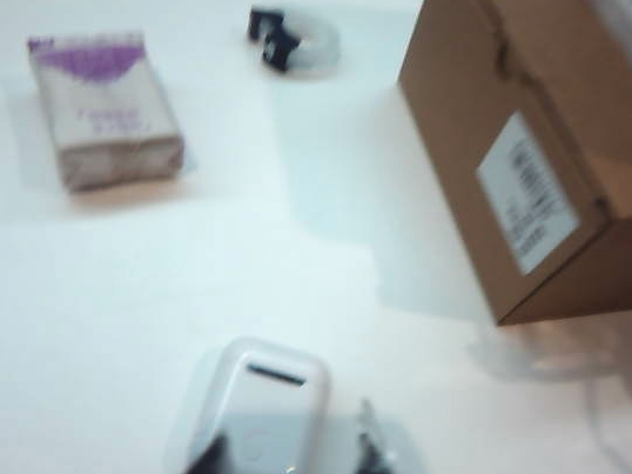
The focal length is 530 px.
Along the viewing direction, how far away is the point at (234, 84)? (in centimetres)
Close to 30.7 centimetres.
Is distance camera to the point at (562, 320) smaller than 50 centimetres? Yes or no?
Yes.
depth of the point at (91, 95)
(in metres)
About 0.245 metres.
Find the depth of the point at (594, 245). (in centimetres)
Roughly 19.0 centimetres from the viewpoint.
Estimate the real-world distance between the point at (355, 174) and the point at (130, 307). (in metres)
It's about 0.131 metres.
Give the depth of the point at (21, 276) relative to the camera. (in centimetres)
Approximately 22.5 centimetres.
